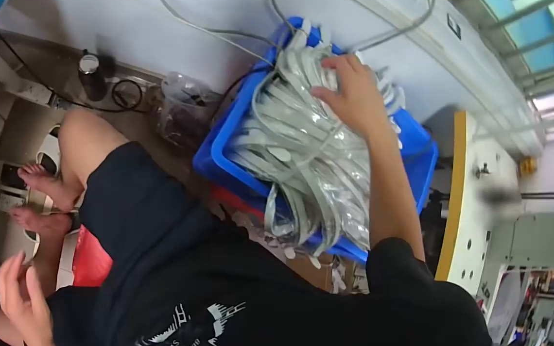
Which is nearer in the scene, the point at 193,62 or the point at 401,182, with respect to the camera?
the point at 401,182

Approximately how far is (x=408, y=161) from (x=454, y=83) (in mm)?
442

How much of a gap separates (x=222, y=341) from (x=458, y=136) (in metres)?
0.734

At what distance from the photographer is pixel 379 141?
41.3 cm

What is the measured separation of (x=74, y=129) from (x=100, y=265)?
286 millimetres

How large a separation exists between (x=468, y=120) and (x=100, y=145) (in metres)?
0.885

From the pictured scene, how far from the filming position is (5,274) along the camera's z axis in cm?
27.7

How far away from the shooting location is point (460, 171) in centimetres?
67.5

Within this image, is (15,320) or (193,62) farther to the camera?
(193,62)

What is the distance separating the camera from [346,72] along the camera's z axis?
465 mm

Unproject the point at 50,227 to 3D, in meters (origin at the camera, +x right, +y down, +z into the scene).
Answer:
(-0.707, 0.195, 0.755)

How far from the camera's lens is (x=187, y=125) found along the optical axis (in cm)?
102.8

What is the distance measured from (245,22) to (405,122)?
462 mm

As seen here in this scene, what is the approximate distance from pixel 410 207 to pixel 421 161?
37.8cm

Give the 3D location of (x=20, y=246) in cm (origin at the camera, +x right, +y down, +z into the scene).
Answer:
(-89.7, 30.2, 77.4)

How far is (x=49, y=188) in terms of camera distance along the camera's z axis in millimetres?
773

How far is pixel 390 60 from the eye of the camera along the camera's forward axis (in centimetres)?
93.4

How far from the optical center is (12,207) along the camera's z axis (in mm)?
765

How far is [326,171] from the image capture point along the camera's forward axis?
53.7cm

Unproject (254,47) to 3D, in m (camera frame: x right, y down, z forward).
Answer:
(-0.048, -0.321, 0.727)
